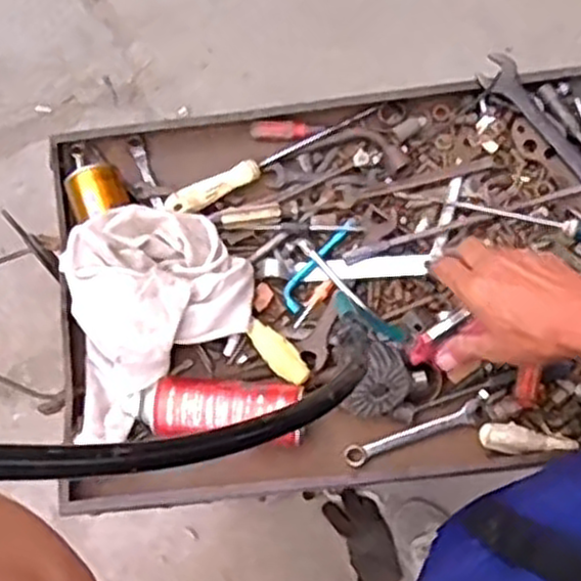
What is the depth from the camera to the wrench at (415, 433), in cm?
76.7
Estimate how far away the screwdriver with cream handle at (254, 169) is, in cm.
83.4
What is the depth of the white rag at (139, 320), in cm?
78.3
